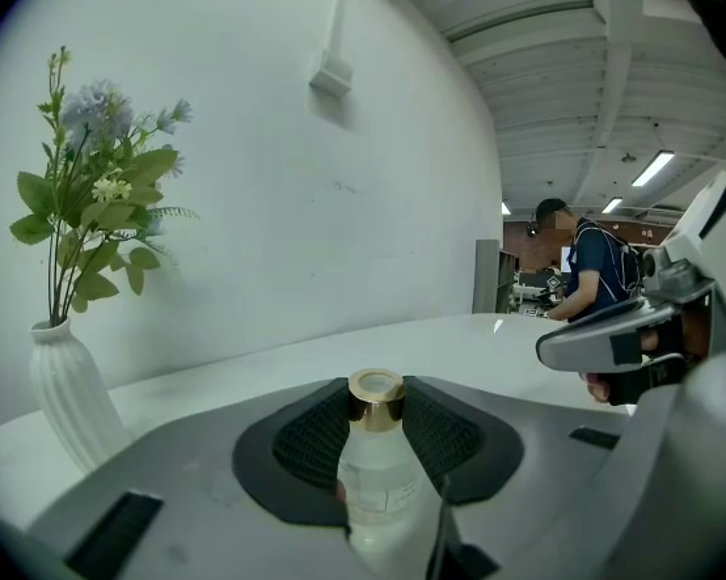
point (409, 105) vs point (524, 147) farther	Point (524, 147)
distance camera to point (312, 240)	35.2 centimetres
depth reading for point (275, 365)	27.7 centimetres
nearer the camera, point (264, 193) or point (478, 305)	Point (264, 193)
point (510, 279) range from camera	129.1 centimetres
